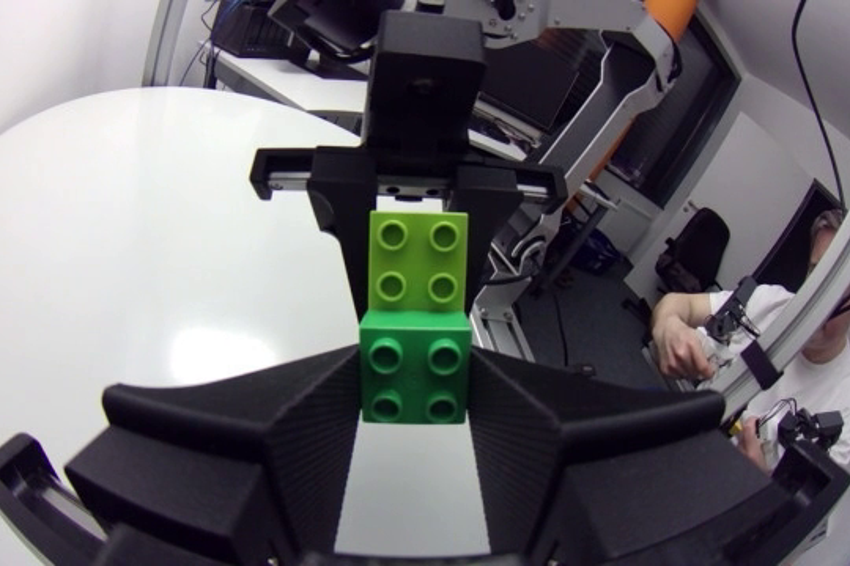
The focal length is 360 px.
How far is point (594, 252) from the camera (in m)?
2.623
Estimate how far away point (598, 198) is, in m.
1.630
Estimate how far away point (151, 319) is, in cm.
26.9
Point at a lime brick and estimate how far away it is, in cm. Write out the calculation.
Location: (416, 238)
Edge pixels: (368, 260), (464, 262)
Size in pixels = sqrt((464 - 368)^2 + (262 - 260)^2) = 96 px
True size ≈ 3.0 cm
Distance = focal length * true size / size in pixels = 360 * 3.0 / 96 = 11.2 cm
